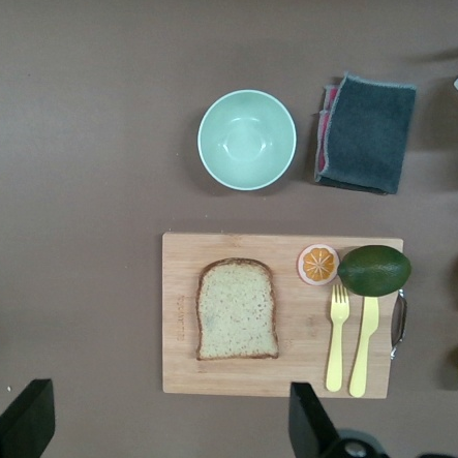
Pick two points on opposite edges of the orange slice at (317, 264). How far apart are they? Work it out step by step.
Actual size ~ 5.6 cm
Edge pixels: (317, 244), (317, 284)
Apparent size = 284 - 244 = 40 px
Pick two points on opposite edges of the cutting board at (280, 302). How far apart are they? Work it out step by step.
Actual size ~ 23.9 cm
Edge pixels: (279, 396), (282, 235)
Apparent size = sqrt((282 - 279)**2 + (396 - 235)**2) = 161 px
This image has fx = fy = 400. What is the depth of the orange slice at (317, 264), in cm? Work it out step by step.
Distance from the camera = focal length * actual size / apparent size = 400 * 5.6 / 40 = 56.0 cm
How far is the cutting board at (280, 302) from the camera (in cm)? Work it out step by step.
Distance from the camera = focal length * actual size / apparent size = 400 * 23.9 / 161 = 59.4 cm
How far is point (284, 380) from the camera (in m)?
0.58
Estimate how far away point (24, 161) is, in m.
0.56
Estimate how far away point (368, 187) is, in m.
0.53
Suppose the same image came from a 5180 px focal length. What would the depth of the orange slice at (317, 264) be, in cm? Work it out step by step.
Distance from the camera = focal length * actual size / apparent size = 5180 * 5.6 / 40 = 725.2 cm
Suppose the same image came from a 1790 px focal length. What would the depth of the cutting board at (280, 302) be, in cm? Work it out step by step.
Distance from the camera = focal length * actual size / apparent size = 1790 * 23.9 / 161 = 265.7 cm
